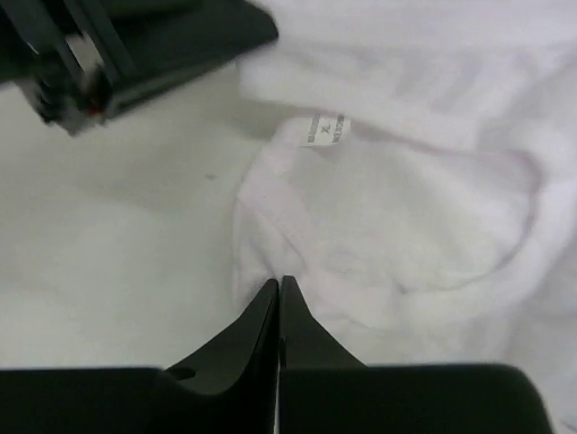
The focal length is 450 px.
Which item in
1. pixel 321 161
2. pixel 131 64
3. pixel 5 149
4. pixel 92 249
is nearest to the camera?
pixel 131 64

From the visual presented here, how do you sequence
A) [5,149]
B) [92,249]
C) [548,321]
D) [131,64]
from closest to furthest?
[131,64]
[548,321]
[92,249]
[5,149]

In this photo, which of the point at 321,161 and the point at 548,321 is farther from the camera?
the point at 321,161

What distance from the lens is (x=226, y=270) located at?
0.749 feet

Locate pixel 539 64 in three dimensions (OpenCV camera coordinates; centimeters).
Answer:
(11.4, -6.9, 20.1)

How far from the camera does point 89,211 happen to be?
0.836ft

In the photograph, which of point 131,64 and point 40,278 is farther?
point 40,278

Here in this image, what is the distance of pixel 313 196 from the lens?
220 millimetres

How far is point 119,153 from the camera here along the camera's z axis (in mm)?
256

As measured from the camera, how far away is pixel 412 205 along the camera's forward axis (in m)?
0.204

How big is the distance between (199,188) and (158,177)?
2.6 cm

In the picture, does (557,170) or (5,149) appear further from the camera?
(5,149)

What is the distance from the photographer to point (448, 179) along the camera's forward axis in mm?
201

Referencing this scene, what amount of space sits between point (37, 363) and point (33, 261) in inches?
2.28

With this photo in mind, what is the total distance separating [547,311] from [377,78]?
13.1 centimetres

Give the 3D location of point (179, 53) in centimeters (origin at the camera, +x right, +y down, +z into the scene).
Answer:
(-4.1, -6.1, 16.9)

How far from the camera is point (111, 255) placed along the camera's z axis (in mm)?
247

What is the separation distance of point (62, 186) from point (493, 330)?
0.795 feet

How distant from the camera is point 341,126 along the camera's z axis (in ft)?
0.728

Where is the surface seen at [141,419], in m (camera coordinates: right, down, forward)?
(-0.011, 0.015, 0.032)

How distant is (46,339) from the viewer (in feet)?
0.816

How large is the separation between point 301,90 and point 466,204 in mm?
96

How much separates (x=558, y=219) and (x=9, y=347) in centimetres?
29.4
